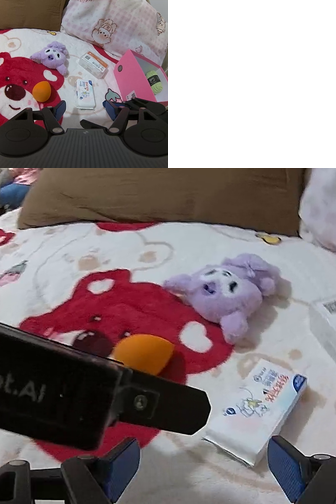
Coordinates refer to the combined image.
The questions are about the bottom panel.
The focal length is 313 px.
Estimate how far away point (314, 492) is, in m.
0.074
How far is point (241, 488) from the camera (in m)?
0.193
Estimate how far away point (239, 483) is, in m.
0.196
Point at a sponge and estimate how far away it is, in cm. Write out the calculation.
Location: (144, 353)
Endpoints: (117, 343), (169, 361)
Apparent span = sqrt((169 - 117)**2 + (361 - 343)**2) = 55 px
Physical span ~ 4.6 cm
Depth = focal length * physical span / apparent span = 313 * 4.6 / 55 = 26.2 cm
